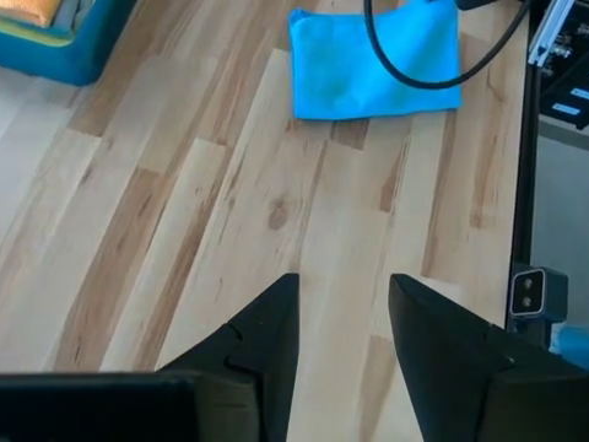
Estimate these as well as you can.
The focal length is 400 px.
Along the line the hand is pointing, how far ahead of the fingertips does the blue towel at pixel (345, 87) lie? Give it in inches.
14.8 inches
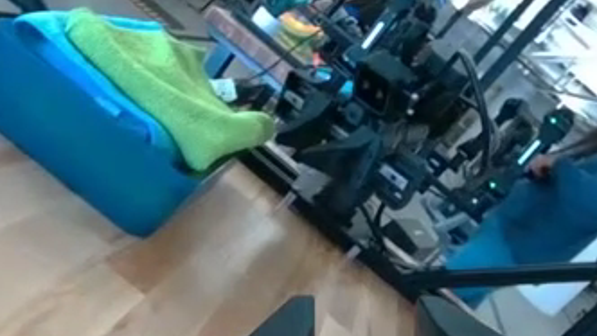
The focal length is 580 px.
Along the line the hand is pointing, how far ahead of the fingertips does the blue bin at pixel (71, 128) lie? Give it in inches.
13.0 inches
